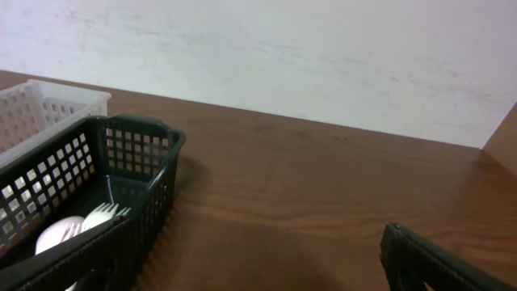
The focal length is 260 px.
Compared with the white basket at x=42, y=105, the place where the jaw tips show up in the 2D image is lower.
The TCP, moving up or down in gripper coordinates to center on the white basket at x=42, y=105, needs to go 3 cm down.
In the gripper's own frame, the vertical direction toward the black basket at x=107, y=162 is down.
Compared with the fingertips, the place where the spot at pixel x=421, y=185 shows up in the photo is higher.
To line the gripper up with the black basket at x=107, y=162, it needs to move 20 cm to the left.
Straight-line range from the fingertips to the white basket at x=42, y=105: 42 cm.
